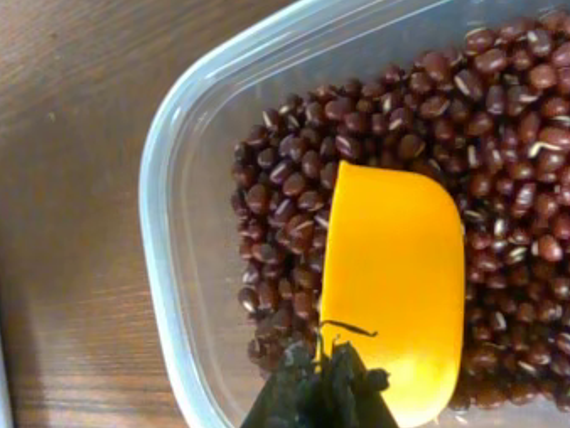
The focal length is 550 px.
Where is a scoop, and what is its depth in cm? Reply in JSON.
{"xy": [393, 255], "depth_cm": 12.5}
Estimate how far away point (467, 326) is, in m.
0.145
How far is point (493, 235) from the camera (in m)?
0.138
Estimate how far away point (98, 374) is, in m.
0.268
